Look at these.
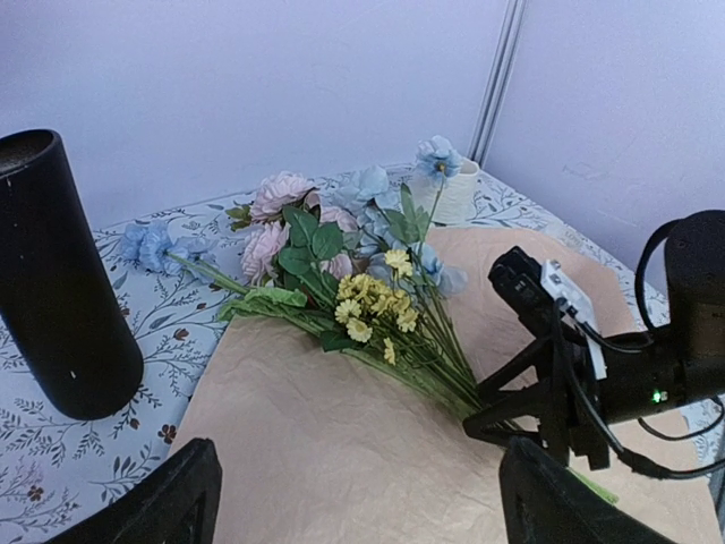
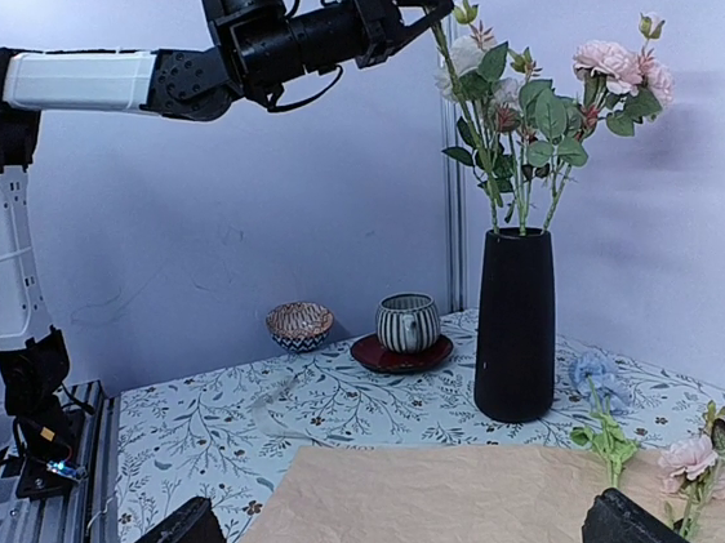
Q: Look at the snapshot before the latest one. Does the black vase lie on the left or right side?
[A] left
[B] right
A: [A]
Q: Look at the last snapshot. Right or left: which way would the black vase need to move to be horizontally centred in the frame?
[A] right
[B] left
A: [B]
